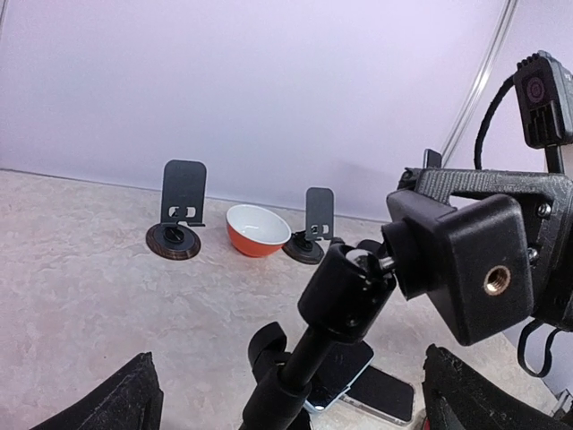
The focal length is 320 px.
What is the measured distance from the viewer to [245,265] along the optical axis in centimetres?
52.4

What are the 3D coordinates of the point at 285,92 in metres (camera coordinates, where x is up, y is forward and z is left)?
(0.259, 0.634, 0.005)

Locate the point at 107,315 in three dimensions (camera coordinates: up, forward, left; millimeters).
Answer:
(-122, 329, 219)

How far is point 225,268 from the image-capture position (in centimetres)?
49.6

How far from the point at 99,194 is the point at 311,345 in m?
0.562

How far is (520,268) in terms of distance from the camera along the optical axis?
0.202 ft

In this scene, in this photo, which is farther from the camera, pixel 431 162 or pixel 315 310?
pixel 431 162

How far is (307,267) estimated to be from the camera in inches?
23.09

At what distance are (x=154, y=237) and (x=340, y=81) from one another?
0.509 meters

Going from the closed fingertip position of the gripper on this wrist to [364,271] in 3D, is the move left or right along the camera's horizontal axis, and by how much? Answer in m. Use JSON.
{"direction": "right", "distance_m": 0.021}

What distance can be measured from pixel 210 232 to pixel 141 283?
19.1 cm

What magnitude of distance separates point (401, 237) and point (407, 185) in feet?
0.162

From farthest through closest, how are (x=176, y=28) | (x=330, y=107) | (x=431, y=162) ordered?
1. (x=330, y=107)
2. (x=431, y=162)
3. (x=176, y=28)

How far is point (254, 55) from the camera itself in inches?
22.40

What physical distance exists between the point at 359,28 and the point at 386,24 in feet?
0.255

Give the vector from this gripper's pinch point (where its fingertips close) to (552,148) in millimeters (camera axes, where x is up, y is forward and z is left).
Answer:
(87, 31, -141)

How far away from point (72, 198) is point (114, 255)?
0.573ft

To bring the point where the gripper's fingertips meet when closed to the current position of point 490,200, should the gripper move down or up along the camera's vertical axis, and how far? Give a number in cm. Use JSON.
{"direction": "up", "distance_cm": 5.4}

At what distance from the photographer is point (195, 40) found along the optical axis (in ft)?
1.677

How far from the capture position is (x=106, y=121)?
1.721ft

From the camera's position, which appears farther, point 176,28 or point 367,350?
point 176,28

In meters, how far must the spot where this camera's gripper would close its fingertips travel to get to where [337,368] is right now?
0.315

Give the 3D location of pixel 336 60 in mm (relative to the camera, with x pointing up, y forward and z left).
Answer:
(339, 631, -106)

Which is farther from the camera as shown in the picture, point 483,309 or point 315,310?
point 315,310

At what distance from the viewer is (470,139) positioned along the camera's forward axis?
33.23 inches

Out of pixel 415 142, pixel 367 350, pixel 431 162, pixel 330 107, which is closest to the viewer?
pixel 367 350

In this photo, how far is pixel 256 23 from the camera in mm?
533
